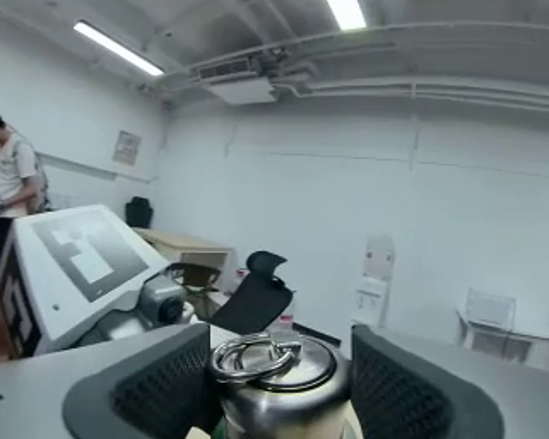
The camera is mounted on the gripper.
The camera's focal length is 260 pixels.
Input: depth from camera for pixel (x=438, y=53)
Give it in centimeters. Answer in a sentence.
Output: The z-distance from the camera to pixel (x=438, y=53) is 218.0 centimeters.
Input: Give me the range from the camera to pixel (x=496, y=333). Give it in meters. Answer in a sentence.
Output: Seen from the camera, pixel (x=496, y=333) lies at a depth of 1.455 meters.
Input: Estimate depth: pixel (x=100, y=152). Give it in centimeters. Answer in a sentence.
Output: From where the picture was taken, pixel (x=100, y=152) is about 390.3 centimeters away.
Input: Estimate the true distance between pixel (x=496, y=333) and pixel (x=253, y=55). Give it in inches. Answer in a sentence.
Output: Pixel (x=496, y=333) and pixel (x=253, y=55) are 137.3 inches apart.
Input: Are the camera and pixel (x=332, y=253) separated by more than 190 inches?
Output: No.
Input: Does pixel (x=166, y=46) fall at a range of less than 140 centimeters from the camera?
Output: No.
